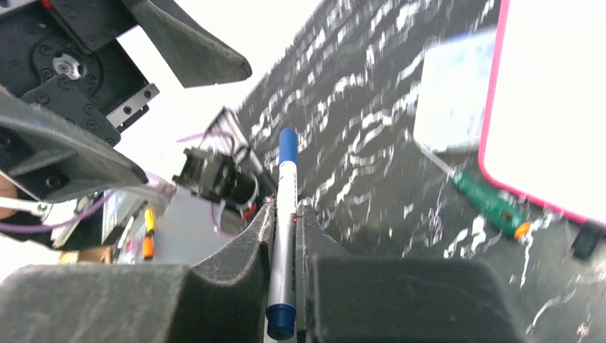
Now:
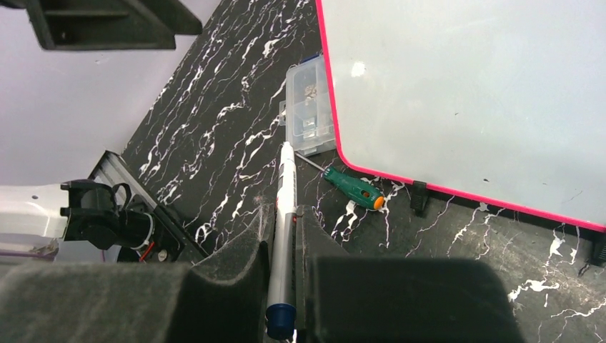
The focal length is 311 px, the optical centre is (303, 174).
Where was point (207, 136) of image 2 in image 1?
[321, 111]
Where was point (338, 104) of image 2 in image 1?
[497, 104]
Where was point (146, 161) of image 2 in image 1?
[257, 122]
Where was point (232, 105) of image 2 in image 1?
[353, 81]
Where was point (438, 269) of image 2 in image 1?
on the gripper
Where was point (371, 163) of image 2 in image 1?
[522, 182]
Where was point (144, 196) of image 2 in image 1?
[252, 157]
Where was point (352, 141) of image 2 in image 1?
[503, 151]
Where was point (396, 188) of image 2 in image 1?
[548, 218]
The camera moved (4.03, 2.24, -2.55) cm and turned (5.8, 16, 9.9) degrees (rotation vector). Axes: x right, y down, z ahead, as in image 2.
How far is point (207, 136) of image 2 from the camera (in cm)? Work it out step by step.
In image 1: (321, 111)
Lens distortion: small
Corrected for the turn = (321, 111) rotated by (-5.8, -16, -9.9) degrees = (225, 147)
Shift in x = 225 − 207 = 18 px
Pixels from centre = 225 − 303 = -78 px
Depth = (focal length × move right − pixels from centre × move ahead) / shift = (311 × 4.03 − (-78) × (-2.55)) / 18 = (1253.33 − 198.9) / 18 = 1054.43 / 18 = 58.6 cm
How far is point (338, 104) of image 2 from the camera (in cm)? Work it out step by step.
In image 1: (497, 104)
Lens distortion: small
Corrected for the turn = (497, 104) rotated by (-5.8, -16, -9.9) degrees = (380, 121)
Shift in x = 380 − 338 = 42 px
Pixels from centre = 380 − 303 = 77 px
Depth = (focal length × move right − pixels from centre × move ahead) / shift = (311 × 4.03 − 77 × (-2.55)) / 42 = (1253.33 − (-196.35)) / 42 = 1449.68 / 42 = 34.5 cm
